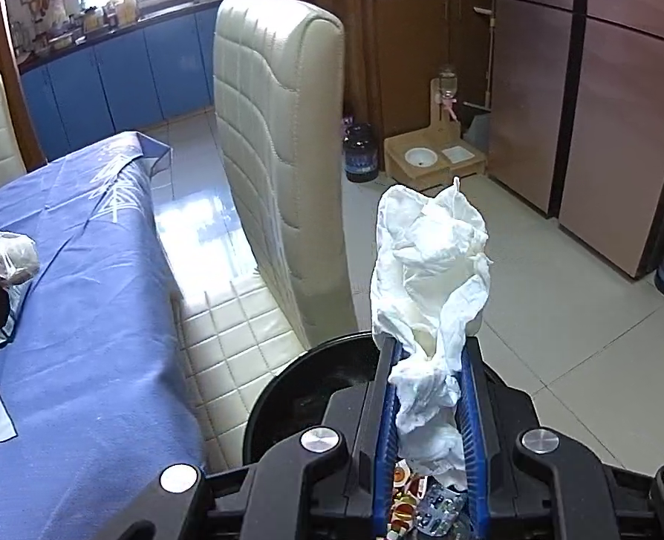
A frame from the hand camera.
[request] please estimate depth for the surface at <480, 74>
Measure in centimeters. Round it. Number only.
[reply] 185
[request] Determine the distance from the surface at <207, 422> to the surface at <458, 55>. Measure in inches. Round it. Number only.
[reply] 70
